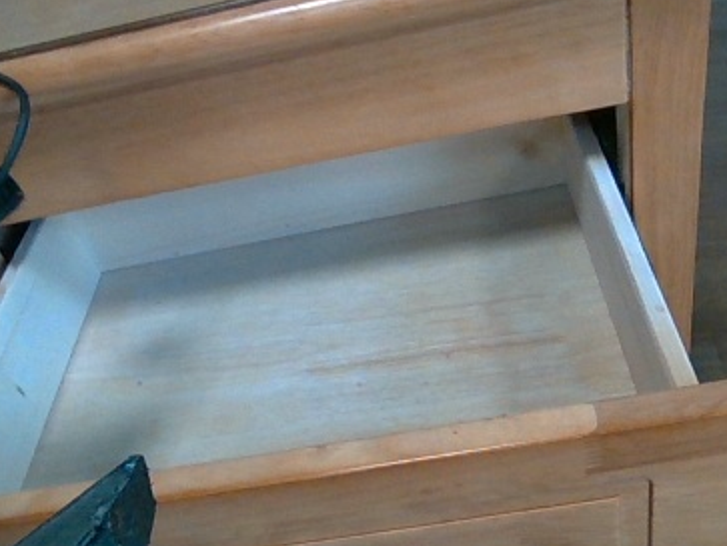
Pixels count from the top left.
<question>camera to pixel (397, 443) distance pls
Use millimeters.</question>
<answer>roughly 274 mm</answer>
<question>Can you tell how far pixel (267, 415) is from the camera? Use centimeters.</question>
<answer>roughly 44.3 cm</answer>
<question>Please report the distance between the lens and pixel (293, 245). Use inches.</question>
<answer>roughly 21.8 in</answer>
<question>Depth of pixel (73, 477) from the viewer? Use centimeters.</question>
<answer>roughly 44.2 cm</answer>
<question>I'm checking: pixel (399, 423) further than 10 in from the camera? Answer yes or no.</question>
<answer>yes</answer>
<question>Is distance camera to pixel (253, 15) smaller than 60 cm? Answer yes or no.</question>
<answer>yes</answer>
